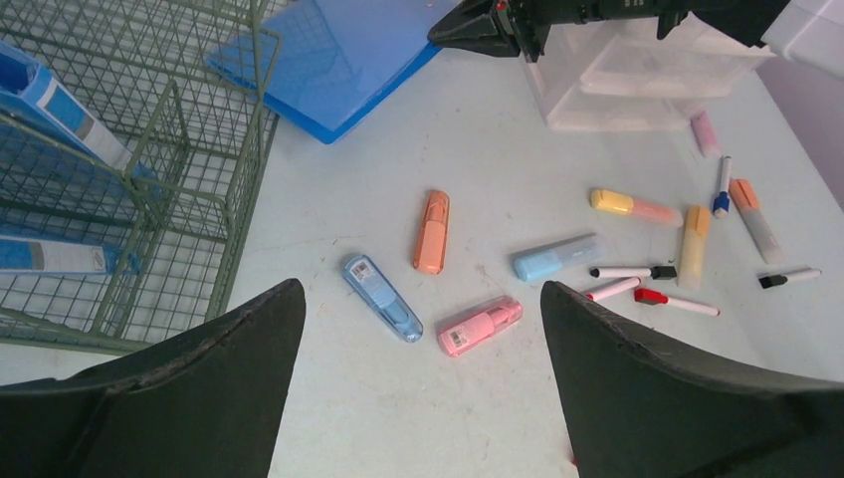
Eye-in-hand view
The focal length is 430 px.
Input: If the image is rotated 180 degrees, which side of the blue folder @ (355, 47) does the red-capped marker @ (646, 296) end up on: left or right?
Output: Left.
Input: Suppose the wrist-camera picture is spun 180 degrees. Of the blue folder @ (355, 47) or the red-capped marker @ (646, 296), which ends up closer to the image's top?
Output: The red-capped marker.
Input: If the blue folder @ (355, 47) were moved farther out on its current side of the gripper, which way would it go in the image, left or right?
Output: Left.
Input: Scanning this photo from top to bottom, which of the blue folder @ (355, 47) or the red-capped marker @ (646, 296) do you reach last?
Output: The red-capped marker.
